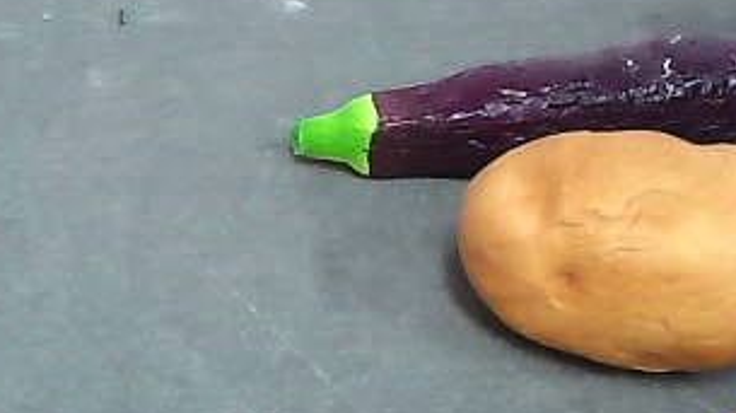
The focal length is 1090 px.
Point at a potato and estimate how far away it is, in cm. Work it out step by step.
Location: (631, 247)
Endpoints: (631, 366), (666, 136)
Apparent size = √((666 − 631)² + (366 − 136)²) = 233 px
Physical size ≈ 5.9 cm
Depth = focal length × physical size / apparent size = 1090 × 5.9 / 233 = 27.6 cm
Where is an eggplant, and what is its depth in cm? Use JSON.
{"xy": [688, 88], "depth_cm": 36.0}
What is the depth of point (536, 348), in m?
0.30
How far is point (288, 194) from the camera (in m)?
0.36
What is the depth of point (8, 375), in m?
0.29
